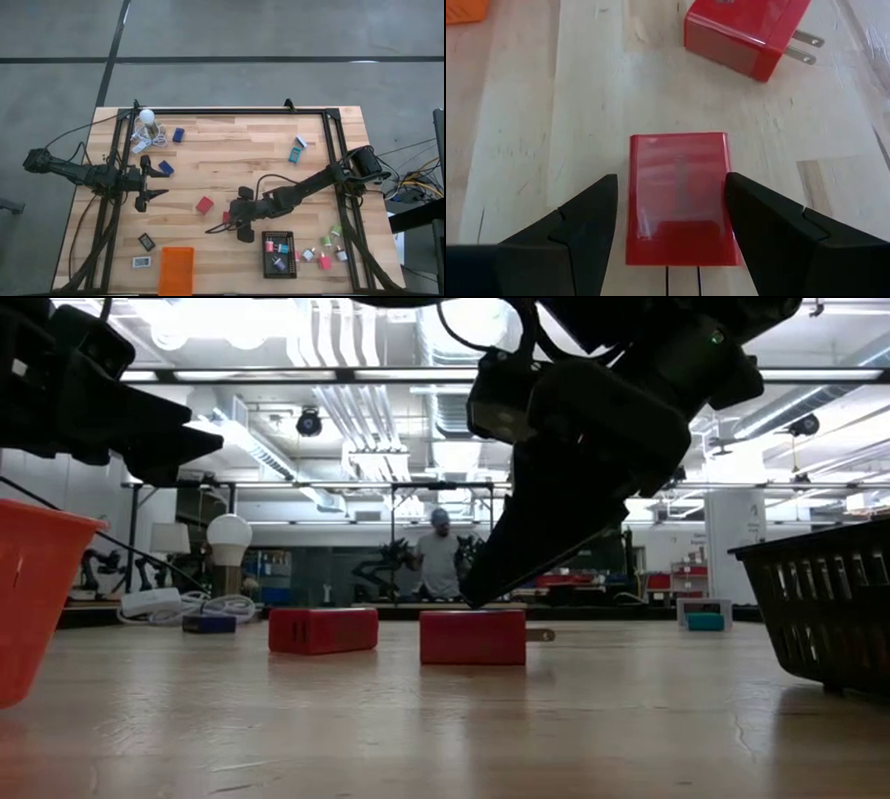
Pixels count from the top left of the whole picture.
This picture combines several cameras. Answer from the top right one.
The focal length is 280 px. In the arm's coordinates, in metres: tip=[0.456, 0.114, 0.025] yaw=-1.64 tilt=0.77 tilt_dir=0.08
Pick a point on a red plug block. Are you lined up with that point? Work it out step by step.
Red plug block: pixel (678, 199)
Where the gripper would land, going straight down: (681, 197)
Error right in the image ≈ -0.001 m
Error up in the image ≈ -0.001 m
Image right, in the arm's axes = (cos(yaw), sin(yaw)) = (cos(-1.64), sin(-1.64)) = (-0.069, -0.998)
Image up, in the arm's axes = (-sin(yaw), cos(yaw)) = (0.998, -0.069)
Move = error right × image right + error up × image up = -0.001 × (-0.069, -0.998) + (-0.001) × (0.998, -0.069) = (-0.001, 0.001) m
Goal = tip + move = (0.456, 0.114) + (-0.001, 0.001) = (0.455, 0.115) m
Length of the move = √((-0.001)² + 0.001²) = 0.001 m
Lined up (within 0.02 m)? 0.001 < 0.02, so yes
